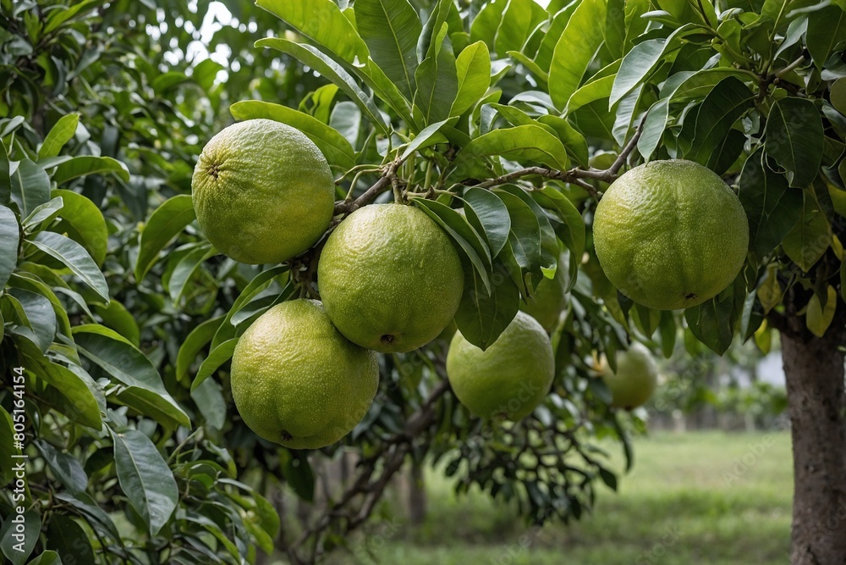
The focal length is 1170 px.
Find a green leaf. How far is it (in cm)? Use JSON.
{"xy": [330, 74], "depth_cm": 113.0}
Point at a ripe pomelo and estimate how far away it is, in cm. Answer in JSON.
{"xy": [671, 234], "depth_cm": 107.2}
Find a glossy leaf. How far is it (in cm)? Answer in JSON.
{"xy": [766, 204], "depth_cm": 114.8}
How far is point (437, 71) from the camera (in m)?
1.13
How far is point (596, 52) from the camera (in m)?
1.24
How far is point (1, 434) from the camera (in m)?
1.16
